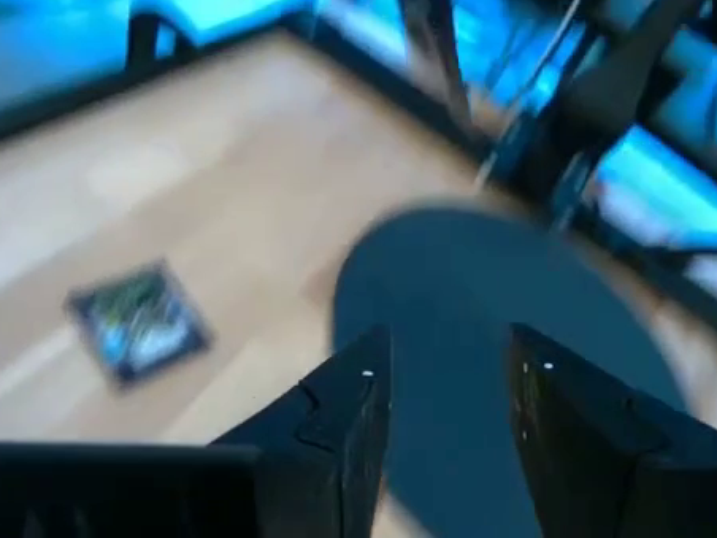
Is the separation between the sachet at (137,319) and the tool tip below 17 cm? nope
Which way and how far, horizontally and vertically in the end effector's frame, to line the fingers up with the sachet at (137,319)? left by 17.9 cm and down by 10.1 cm
